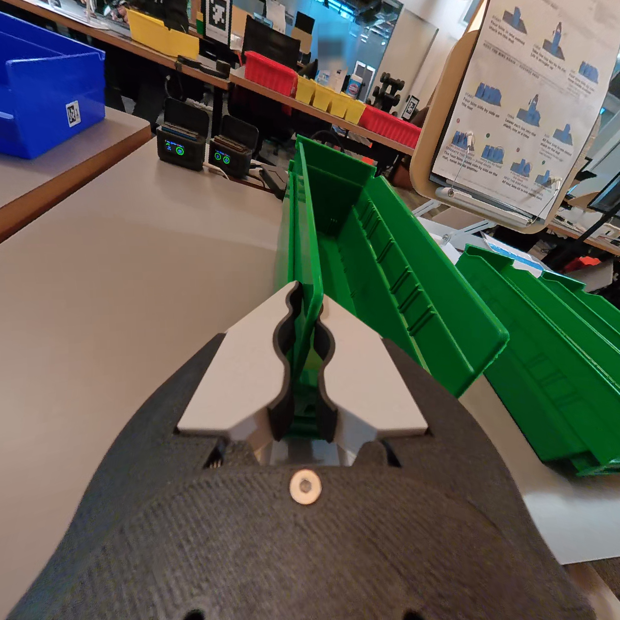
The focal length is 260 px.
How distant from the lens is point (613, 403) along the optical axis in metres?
0.23

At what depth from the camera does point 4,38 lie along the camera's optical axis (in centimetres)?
42.7

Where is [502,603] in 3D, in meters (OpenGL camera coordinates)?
(0.028, -0.043, -0.038)

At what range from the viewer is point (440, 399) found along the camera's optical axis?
7.2 cm

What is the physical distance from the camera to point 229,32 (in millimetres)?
1939

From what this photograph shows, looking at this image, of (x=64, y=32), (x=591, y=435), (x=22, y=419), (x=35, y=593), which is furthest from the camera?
(x=64, y=32)

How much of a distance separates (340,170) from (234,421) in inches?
13.09

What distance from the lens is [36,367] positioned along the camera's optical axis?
18.6cm

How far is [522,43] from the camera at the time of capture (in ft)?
1.34

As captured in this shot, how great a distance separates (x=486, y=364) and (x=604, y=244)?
3507mm

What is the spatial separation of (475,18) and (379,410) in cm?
780.8

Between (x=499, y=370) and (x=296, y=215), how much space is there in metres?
0.32

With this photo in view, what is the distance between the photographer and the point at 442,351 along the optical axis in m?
0.16

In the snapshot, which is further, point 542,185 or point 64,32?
point 64,32

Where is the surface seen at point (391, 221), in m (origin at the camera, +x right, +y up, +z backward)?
(0.081, 0.088, -0.259)

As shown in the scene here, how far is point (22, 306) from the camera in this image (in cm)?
21.3

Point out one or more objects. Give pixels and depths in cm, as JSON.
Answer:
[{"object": "instruction board", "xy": [523, 100], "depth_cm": 43.2}, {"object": "pale desk", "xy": [134, 268], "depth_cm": 28.0}, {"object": "top green bin", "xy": [386, 268], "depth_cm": 24.5}]

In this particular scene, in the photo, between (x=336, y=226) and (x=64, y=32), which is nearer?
(x=336, y=226)
